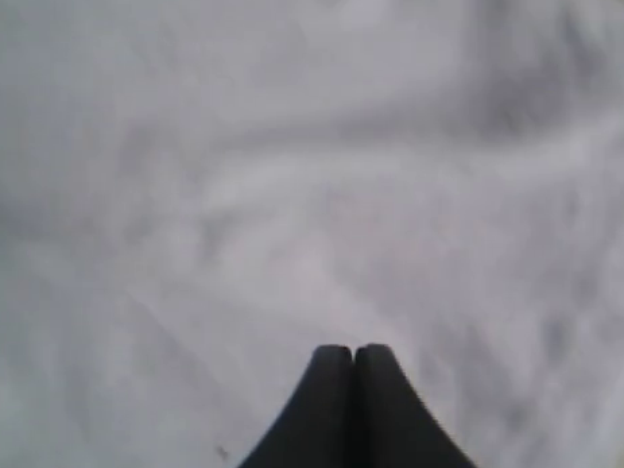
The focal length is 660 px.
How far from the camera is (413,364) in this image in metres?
0.192

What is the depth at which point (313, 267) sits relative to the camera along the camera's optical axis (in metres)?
0.187

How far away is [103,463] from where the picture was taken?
0.196m

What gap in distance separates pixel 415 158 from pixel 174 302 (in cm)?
7.8

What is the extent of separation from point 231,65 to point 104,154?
0.041m

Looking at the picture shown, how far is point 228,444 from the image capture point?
195 millimetres

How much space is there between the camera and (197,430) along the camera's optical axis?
19.4 cm

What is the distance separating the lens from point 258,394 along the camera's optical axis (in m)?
0.192

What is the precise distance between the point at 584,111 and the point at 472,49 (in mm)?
36

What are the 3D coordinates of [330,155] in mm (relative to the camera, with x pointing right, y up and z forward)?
(5, 21, 181)

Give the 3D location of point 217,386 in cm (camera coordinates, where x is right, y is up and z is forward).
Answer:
(-2.7, -4.3, 19.2)

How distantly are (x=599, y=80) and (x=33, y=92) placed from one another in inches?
5.95

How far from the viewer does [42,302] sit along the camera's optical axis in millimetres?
190

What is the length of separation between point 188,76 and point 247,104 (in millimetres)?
17

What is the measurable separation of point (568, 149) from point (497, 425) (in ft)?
0.269

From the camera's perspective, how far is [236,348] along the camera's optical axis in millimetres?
191

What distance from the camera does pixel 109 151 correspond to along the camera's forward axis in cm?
18.1

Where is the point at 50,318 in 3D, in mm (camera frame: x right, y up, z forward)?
(-72, -23, 191)
